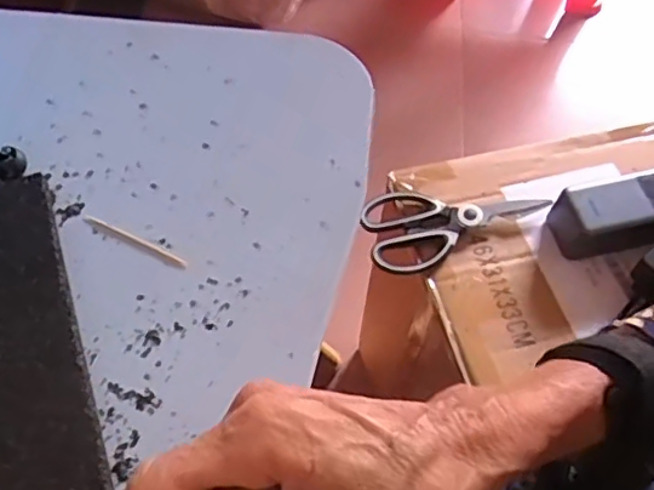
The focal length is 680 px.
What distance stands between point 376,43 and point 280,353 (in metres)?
1.43

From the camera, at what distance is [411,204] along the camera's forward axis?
0.67 metres

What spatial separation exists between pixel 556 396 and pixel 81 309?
0.725 ft

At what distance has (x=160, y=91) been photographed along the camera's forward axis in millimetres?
398

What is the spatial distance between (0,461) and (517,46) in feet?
5.28

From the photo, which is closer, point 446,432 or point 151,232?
point 446,432

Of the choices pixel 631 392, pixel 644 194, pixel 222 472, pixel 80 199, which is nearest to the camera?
pixel 222 472

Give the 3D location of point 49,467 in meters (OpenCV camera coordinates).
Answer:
(-0.117, 0.094, 0.284)

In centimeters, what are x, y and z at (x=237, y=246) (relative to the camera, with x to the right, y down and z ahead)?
(-4.6, 0.1, 34.9)

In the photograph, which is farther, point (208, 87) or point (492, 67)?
point (492, 67)

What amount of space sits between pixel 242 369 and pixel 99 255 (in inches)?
3.84

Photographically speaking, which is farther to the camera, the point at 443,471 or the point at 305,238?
the point at 305,238

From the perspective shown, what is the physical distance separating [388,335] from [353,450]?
2.742ft

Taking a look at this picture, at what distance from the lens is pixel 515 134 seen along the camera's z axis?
5.848 feet

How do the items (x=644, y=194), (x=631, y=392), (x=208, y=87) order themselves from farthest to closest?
(x=644, y=194)
(x=208, y=87)
(x=631, y=392)

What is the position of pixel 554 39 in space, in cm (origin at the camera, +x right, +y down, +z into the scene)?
(56.4, -51.0, 167.6)

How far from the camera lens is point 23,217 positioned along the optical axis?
1.122 feet

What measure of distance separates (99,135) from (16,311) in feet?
0.37

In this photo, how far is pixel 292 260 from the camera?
34.6 centimetres

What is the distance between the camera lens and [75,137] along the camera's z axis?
1.249 ft

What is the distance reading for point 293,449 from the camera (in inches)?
8.39

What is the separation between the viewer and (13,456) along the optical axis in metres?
0.29

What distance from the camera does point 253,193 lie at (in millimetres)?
364
